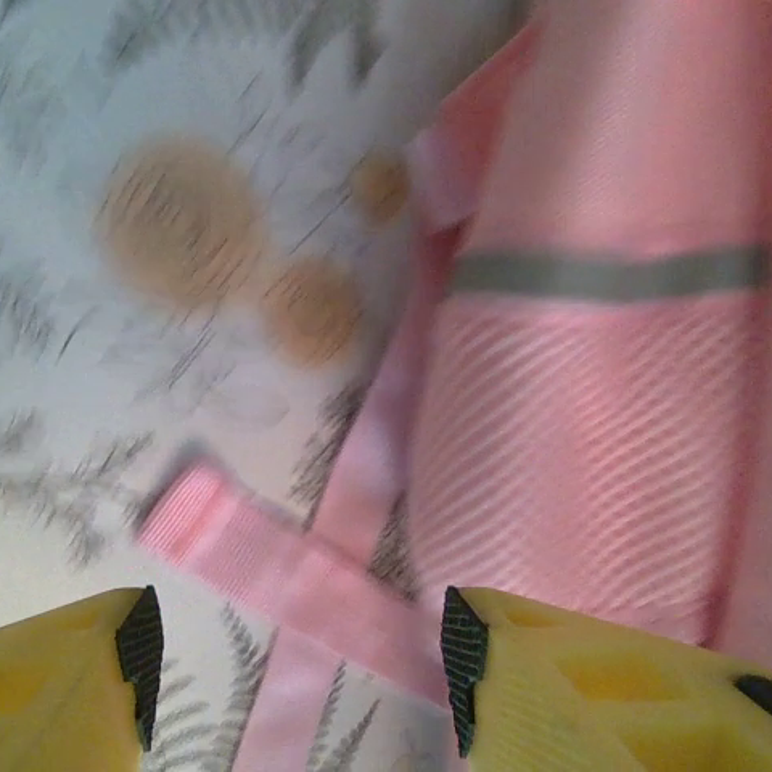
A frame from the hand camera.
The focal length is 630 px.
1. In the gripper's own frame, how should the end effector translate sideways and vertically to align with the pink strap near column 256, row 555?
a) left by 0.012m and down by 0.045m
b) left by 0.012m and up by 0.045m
a
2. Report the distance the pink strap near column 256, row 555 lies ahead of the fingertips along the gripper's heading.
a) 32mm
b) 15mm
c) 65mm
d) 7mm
c
